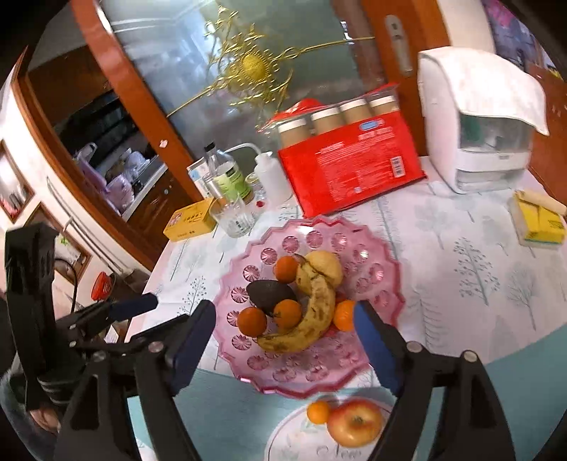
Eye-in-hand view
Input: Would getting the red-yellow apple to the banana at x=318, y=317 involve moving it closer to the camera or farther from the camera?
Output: Farther
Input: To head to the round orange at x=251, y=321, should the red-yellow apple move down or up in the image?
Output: Up
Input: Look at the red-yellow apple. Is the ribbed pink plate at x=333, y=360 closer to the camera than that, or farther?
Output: Farther
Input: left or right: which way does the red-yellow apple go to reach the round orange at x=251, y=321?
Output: Left
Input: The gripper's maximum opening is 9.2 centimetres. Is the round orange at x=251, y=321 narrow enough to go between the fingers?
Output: Yes
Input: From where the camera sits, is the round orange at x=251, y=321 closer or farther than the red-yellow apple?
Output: Farther
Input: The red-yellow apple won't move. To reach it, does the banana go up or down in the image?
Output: Down
